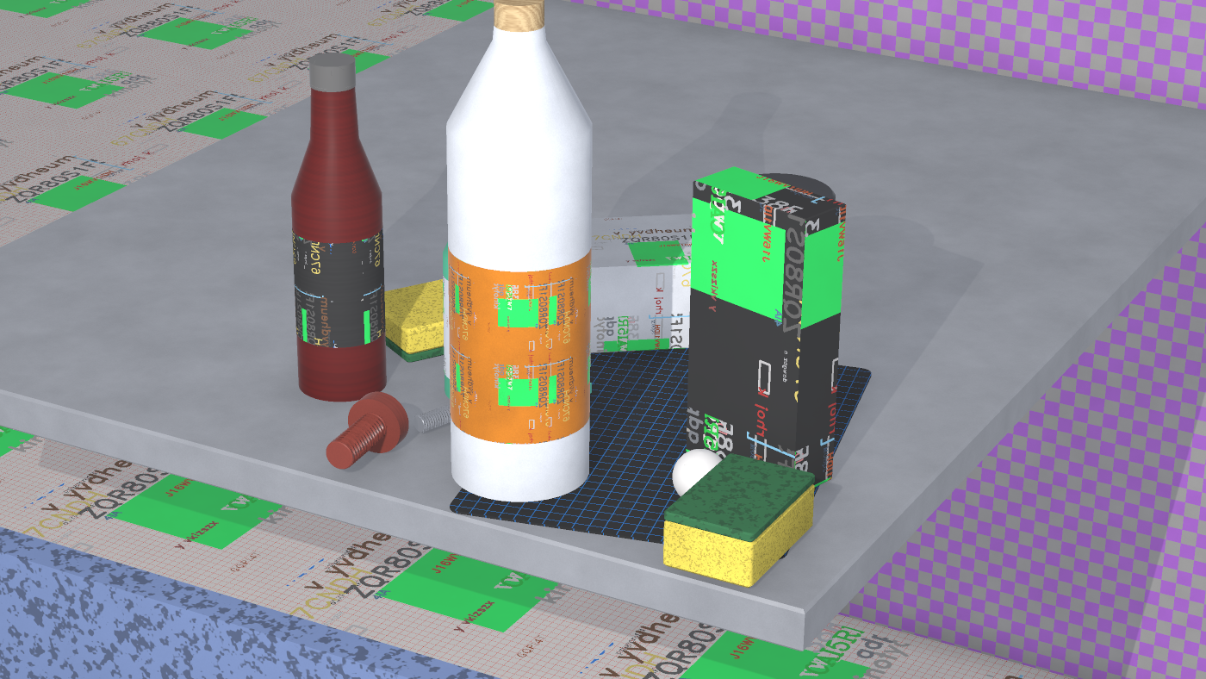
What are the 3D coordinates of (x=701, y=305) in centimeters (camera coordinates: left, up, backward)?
(-6.2, 2.1, -165.2)

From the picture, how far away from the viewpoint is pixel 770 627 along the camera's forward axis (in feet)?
5.04

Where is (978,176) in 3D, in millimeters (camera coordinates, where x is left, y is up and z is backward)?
(-311, 135, -2180)

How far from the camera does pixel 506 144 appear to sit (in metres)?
1.54

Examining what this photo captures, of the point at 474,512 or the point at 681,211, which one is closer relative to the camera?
the point at 474,512

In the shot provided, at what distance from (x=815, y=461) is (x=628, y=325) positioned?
0.778 feet

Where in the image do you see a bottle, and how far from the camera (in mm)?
[519,269], 1572 mm

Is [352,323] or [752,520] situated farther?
[352,323]

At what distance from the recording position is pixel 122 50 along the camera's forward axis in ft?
14.56

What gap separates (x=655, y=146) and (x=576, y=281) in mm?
658

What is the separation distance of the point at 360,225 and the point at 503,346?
0.18 meters

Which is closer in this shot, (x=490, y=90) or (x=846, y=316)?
(x=490, y=90)

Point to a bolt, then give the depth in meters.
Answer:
(369, 429), 1.673 meters

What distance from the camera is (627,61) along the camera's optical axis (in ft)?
8.04

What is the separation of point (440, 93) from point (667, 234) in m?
0.54

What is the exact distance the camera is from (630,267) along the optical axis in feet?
5.97

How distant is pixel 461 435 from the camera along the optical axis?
1.64 meters

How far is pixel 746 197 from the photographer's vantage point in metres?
1.60

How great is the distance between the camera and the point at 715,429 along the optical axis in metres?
1.68
